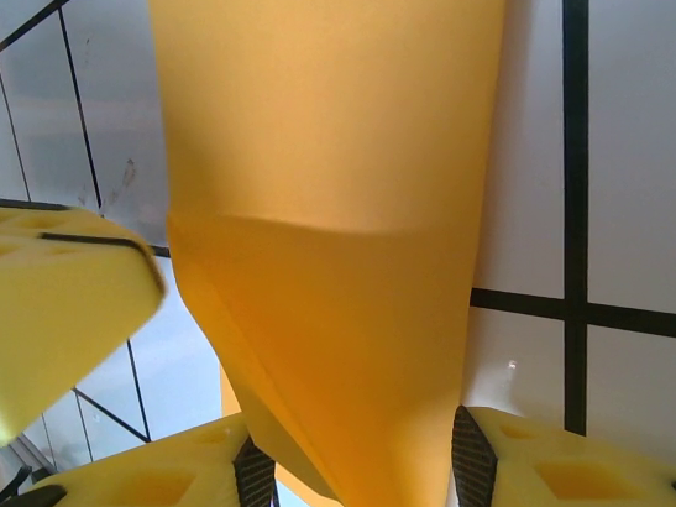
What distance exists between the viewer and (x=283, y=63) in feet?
0.380

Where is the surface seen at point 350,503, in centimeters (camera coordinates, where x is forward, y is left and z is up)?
(12.7, -0.3, -6.5)

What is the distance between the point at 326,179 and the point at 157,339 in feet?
0.431

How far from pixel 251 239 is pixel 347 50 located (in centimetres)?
5.7

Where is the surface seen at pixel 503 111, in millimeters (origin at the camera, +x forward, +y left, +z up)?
(86, -30, 25)

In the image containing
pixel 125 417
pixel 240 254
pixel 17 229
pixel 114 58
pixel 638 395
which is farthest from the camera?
pixel 125 417

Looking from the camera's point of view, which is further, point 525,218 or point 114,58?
point 114,58

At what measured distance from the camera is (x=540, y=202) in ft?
0.278

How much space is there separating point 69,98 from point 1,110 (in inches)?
4.06

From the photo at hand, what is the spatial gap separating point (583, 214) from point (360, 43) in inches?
2.20

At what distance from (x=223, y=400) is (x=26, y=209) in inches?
3.67

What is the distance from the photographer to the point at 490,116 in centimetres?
8.7

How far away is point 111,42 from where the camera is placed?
0.580ft

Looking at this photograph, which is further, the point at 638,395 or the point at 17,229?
the point at 17,229

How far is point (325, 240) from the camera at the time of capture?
0.387 feet

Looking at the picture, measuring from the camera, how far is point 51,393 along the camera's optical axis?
93 mm

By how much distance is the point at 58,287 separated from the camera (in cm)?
9.3

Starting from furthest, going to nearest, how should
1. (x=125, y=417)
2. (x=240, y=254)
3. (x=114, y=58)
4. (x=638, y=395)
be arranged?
(x=125, y=417) → (x=114, y=58) → (x=240, y=254) → (x=638, y=395)

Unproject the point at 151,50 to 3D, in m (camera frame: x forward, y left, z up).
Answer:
(0.160, 0.061, 0.066)

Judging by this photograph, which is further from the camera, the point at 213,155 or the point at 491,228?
the point at 213,155

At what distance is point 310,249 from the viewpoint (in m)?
0.121

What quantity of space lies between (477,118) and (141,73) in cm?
12.7

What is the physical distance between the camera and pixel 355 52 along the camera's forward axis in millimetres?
102
